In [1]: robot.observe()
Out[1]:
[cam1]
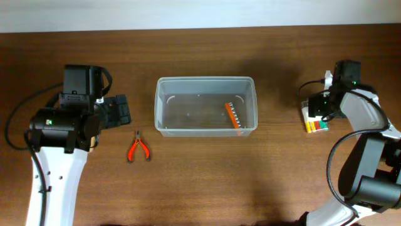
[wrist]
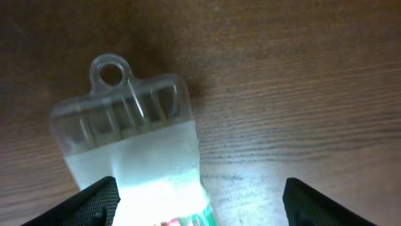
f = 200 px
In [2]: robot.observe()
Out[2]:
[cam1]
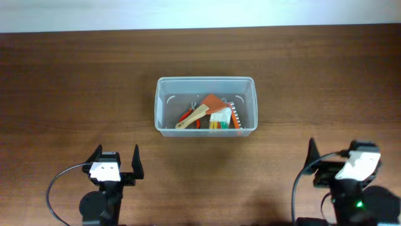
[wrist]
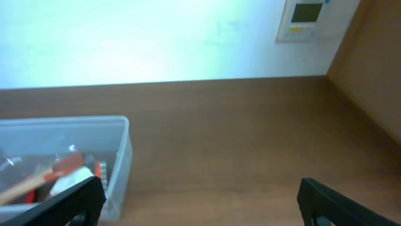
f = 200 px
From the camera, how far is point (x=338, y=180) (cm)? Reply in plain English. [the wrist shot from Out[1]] The camera sees point (x=338, y=180) at a depth of 17.2 centimeters.
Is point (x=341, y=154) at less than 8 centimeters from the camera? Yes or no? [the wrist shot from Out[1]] No.
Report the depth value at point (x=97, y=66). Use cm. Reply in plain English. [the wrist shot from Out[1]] The camera's distance to point (x=97, y=66) comes out to 12.1 centimeters.
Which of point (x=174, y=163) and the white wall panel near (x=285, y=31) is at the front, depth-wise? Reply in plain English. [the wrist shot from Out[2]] In the depth comparison of point (x=174, y=163) and the white wall panel near (x=285, y=31), the closer one is point (x=174, y=163).
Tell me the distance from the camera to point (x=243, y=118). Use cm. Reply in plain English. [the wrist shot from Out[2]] The z-distance from the camera to point (x=243, y=118) is 56.7 centimeters.
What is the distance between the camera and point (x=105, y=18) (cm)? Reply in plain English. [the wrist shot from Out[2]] The distance between the lens and point (x=105, y=18) is 55.8 centimeters.
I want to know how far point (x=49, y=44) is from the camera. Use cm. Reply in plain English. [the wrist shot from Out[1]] Point (x=49, y=44) lies at roughly 11.4 centimeters from the camera.
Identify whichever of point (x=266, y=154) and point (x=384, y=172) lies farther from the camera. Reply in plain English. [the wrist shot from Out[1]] Depth comparison of point (x=266, y=154) and point (x=384, y=172): the farther is point (x=384, y=172).
